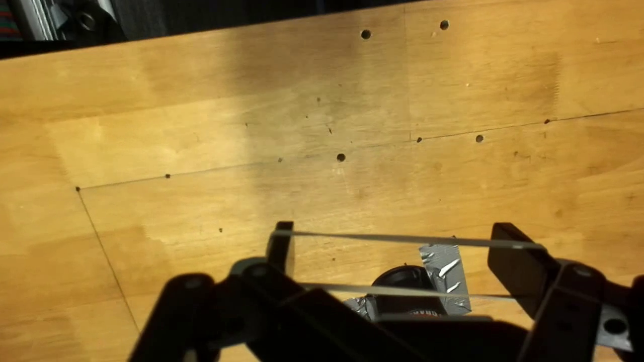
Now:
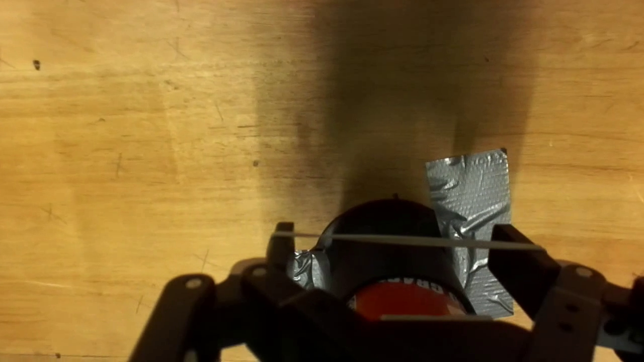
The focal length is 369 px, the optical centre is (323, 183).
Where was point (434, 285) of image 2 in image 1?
[433, 312]
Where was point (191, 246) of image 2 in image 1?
hidden
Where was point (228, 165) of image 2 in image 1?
[319, 261]
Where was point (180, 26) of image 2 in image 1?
[295, 204]
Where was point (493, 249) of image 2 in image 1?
on the gripper
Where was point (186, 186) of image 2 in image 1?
[298, 275]
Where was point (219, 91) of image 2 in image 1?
[314, 229]
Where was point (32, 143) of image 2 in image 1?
[215, 266]
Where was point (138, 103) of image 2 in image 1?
hidden
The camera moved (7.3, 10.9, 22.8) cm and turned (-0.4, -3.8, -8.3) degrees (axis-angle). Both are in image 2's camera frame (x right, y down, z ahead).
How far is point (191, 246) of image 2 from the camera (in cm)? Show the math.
Same point in image 1: hidden, so can't triangulate
Estimated depth ~ 26.1 cm
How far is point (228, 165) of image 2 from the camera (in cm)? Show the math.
Same point in image 1: (319, 261)
Lens distortion: small
Without the rotation = (319, 261) rotated by (0.4, 3.8, 8.3) degrees = (332, 259)
Parallax in x = 332 - 228 = 104 px
Pixels from centre = 332 - 323 = 9 px
Depth = (focal length * move right - pixels from centre * move ahead) / parallax = (369 * 7.3 - 9 * 22.8) / 104 = (2693.7 - 205.2) / 104 = 2488.5 / 104 = 23.9 cm
